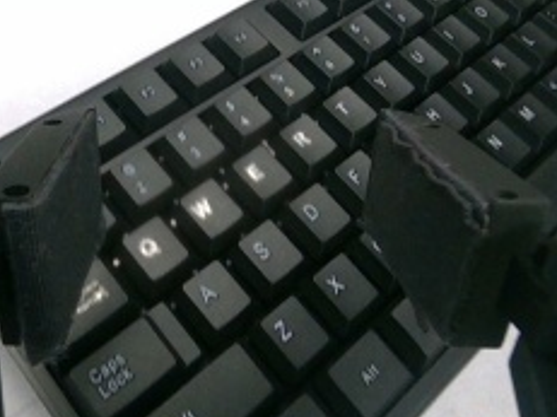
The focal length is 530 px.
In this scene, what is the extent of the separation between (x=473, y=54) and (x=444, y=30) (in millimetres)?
13

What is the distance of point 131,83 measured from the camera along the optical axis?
0.499 feet

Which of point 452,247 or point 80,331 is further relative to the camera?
point 80,331

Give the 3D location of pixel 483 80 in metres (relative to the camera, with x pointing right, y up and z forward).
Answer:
(0.068, 0.043, 0.186)

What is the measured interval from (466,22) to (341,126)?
74mm

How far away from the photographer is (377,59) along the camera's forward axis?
0.601ft

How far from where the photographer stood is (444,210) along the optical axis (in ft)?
0.288

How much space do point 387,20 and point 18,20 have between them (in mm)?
133

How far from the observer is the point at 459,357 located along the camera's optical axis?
0.147 metres

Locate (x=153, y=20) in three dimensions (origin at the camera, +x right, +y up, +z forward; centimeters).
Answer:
(-4.8, 7.2, 19.3)

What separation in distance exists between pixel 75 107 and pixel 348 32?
9.4 cm

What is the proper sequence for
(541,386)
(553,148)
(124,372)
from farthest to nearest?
(553,148) > (124,372) > (541,386)

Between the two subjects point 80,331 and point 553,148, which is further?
point 553,148

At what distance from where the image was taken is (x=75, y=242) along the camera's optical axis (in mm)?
90

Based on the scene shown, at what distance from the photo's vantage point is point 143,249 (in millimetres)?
131

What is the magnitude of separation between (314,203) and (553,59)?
11.4 cm

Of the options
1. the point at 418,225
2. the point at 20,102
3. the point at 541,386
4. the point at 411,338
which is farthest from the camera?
the point at 20,102

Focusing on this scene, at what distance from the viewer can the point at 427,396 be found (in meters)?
0.141

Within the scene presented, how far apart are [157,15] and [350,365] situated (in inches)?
5.63

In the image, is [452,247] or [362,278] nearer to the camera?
[452,247]

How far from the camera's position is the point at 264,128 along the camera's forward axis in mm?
157

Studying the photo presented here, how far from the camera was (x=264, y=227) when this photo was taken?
0.465 feet

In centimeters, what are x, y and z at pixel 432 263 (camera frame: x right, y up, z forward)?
(2.5, -0.9, 9.2)
